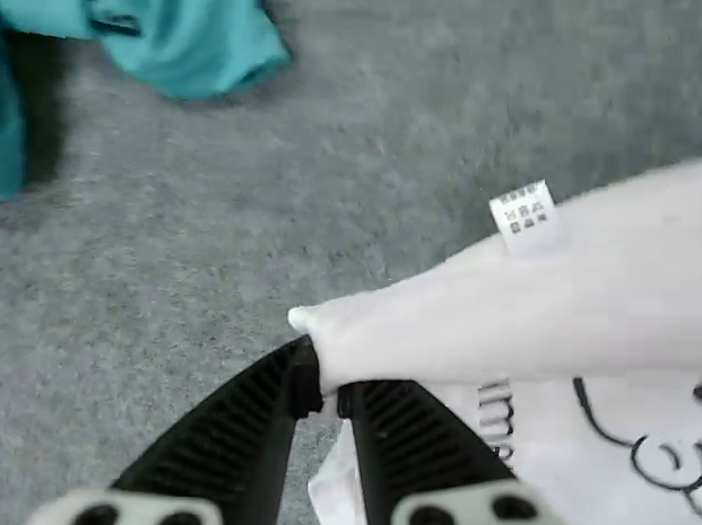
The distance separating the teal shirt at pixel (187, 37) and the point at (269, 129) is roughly 4 centimeters.
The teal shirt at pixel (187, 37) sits 19 centimeters from the camera.
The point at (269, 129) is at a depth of 21 centimeters.
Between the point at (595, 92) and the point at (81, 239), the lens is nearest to the point at (595, 92).
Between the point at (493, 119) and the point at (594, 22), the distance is 5 centimeters.
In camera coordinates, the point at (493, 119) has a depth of 20 centimeters.
